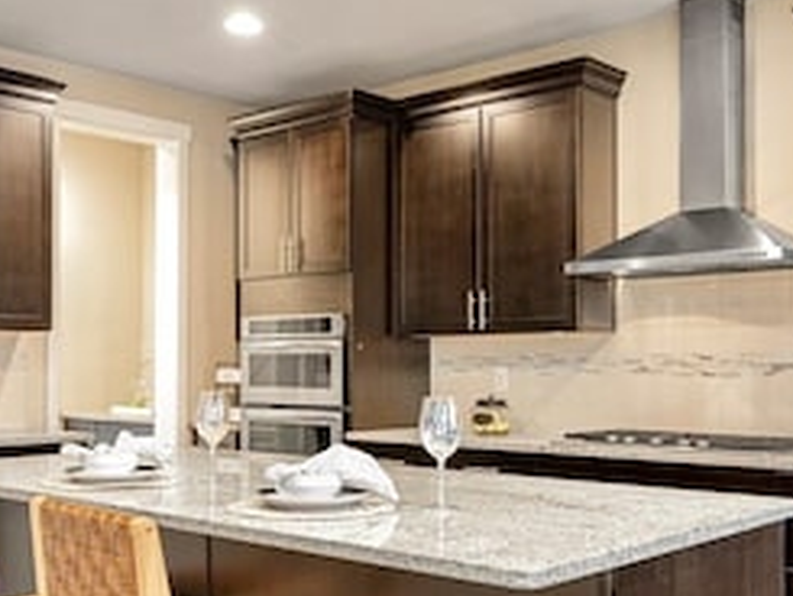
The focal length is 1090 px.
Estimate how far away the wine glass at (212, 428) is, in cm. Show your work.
Edges: (223, 392), (206, 462)
Actual span ~ 18.2 cm
Apparent span = sqrt((223 - 206)**2 + (462 - 392)**2) = 72 px
Distance = focal length * actual span / apparent span = 1090 * 18.2 / 72 = 275.5 cm
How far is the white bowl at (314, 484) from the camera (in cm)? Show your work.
Edges: (275, 486), (346, 486)
Actual span ~ 14.5 cm
Apparent span = 346 - 275 = 71 px
Distance = focal length * actual span / apparent span = 1090 * 14.5 / 71 = 222.6 cm
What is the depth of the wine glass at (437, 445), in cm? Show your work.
Edges: (428, 396), (447, 508)
Actual span ~ 24.3 cm
Apparent span = sqrt((447 - 428)**2 + (508 - 396)**2) = 114 px
Distance = focal length * actual span / apparent span = 1090 * 24.3 / 114 = 232.3 cm
